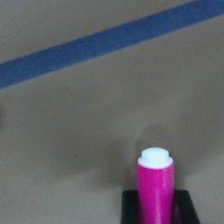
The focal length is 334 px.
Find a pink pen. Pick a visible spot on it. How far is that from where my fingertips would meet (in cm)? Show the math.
Where the fingertips would meet: at (155, 212), depth ≈ 16.0 cm
Pink pen: at (156, 207), depth ≈ 14.0 cm
Ahead = object depth − fingertip depth = 14.0 − 16.0 = -2.0 cm
Right of the fingertips ≈ -0.1 cm
Down from the fingertips ≈ -0.9 cm
Distance = √(ahead² + right² + down²) = √((-2.0)² + (-0.1)² + (-0.9)²) = 2.2 cm
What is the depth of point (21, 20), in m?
0.142
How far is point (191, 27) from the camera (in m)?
0.151
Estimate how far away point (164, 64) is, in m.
0.151
